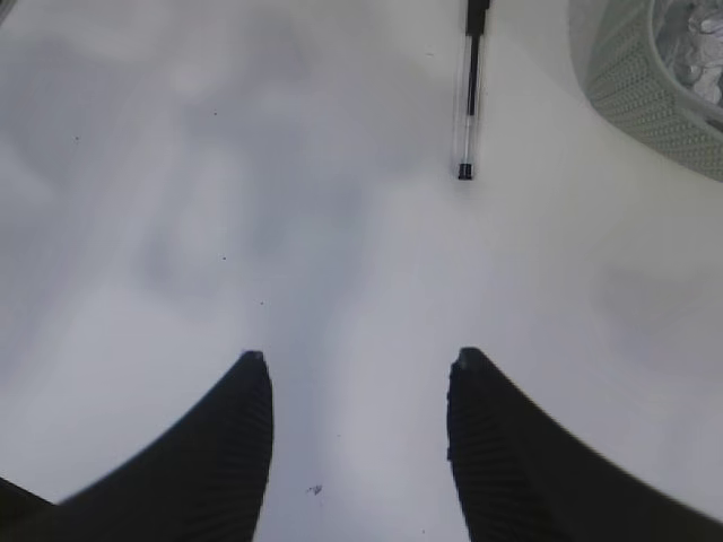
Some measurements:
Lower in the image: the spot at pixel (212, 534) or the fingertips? The spot at pixel (212, 534)
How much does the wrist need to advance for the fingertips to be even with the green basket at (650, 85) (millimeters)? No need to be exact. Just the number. 153
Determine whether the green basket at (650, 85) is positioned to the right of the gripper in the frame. Yes
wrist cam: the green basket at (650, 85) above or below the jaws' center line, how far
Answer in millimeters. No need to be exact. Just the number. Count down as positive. -37
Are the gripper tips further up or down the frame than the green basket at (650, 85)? Down
